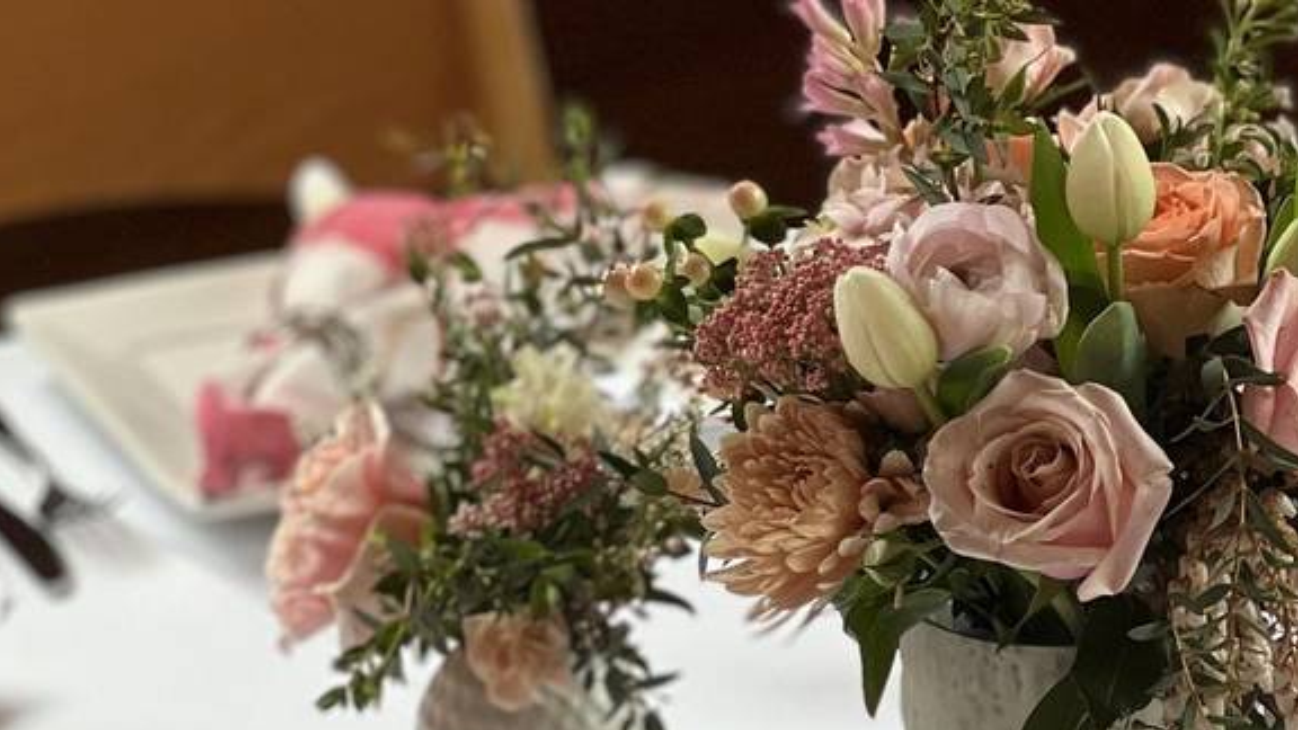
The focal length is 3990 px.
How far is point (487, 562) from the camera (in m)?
1.26
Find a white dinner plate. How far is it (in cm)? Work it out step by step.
Location: (152, 361)
Opposite edges: (98, 280), (258, 512)
Apparent size = √((258 - 98)² + (512 - 280)²) = 282 px
Physical size ≈ 12.6 cm
Distance = focal length · physical size / apparent size = 3990 · 12.6 / 282 = 178.3 cm
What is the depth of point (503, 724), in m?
1.30
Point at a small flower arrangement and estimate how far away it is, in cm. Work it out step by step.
Location: (503, 485)
Opposite edges: (377, 701), (584, 134)
Apparent size = √((584 - 377)² + (701 - 134)²) = 604 px
Physical size ≈ 19.5 cm
Distance = focal length · physical size / apparent size = 3990 · 19.5 / 604 = 128.8 cm
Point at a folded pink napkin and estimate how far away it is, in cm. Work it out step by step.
Location: (343, 327)
Opposite edges: (199, 485), (469, 197)
Apparent size = √((469 - 199)² + (485 - 197)²) = 395 px
Physical size ≈ 16.0 cm
Distance = focal length · physical size / apparent size = 3990 · 16.0 / 395 = 161.6 cm
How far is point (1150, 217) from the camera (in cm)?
108.1
